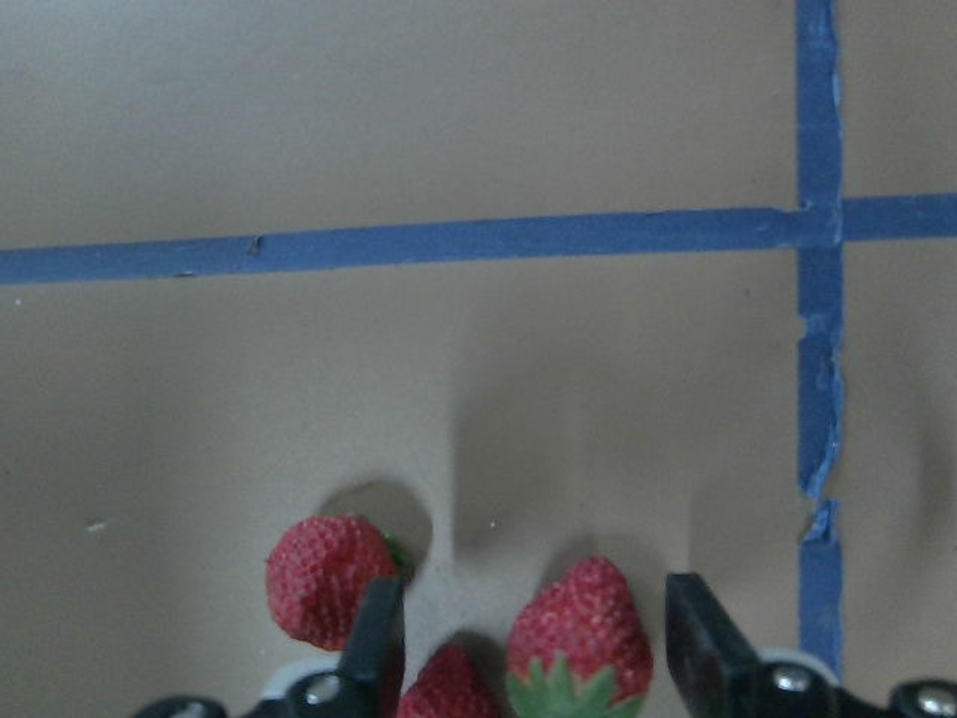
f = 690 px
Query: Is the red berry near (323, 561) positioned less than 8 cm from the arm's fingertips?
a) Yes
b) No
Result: a
